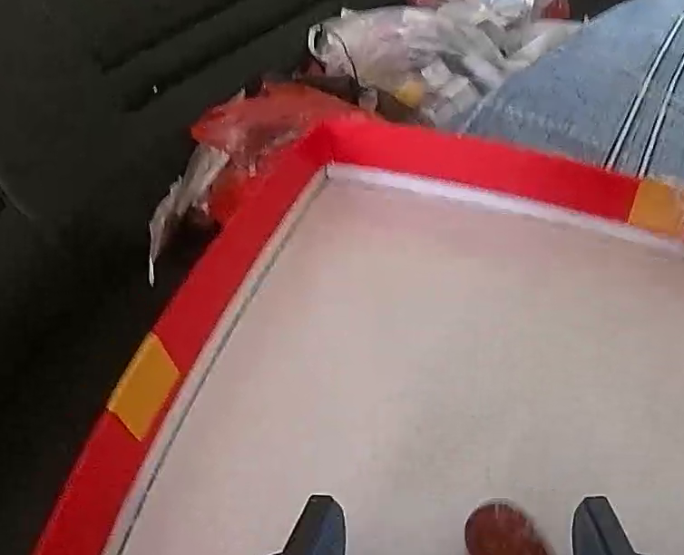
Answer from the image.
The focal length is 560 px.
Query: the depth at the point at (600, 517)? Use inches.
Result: 3.5 in.
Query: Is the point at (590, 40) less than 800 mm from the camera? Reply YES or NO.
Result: YES.
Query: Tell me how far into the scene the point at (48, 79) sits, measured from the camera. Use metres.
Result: 0.652 m.
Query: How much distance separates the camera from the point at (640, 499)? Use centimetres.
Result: 12.5 cm.
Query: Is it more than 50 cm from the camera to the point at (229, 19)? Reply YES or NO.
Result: YES.
